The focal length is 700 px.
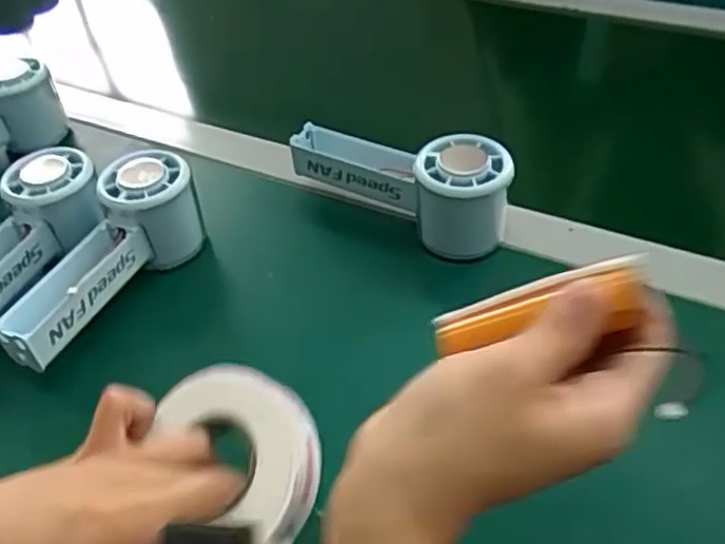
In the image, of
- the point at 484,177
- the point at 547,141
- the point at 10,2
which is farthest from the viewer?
the point at 547,141

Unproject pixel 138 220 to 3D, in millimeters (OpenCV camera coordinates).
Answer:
(-135, -31, 418)

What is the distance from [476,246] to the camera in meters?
0.437

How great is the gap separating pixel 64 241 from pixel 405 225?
0.726ft

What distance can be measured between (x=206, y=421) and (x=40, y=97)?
14.11 inches

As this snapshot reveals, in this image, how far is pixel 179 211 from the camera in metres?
0.425

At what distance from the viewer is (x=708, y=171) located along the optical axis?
1293mm

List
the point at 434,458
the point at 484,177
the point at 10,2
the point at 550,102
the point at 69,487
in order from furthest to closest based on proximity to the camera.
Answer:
1. the point at 550,102
2. the point at 10,2
3. the point at 484,177
4. the point at 69,487
5. the point at 434,458

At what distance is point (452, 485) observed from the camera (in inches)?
7.99

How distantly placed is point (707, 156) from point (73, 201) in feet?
3.830

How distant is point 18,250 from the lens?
16.45 inches

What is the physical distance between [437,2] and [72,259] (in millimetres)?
536

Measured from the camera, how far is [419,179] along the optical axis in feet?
1.367

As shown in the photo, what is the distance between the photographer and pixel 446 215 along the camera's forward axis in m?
0.422

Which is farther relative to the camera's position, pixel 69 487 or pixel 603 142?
pixel 603 142

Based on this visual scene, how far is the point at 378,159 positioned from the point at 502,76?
2.048 ft

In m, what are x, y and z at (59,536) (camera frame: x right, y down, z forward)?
(-0.109, 0.095, 0.248)

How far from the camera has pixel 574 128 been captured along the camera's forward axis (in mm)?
1197

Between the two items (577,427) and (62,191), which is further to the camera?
(62,191)

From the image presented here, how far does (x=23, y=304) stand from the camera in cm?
38.3

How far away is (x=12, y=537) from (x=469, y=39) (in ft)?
2.632

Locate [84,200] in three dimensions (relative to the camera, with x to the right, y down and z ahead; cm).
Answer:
(-17.7, -4.5, 43.9)

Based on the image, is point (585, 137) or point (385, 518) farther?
point (585, 137)
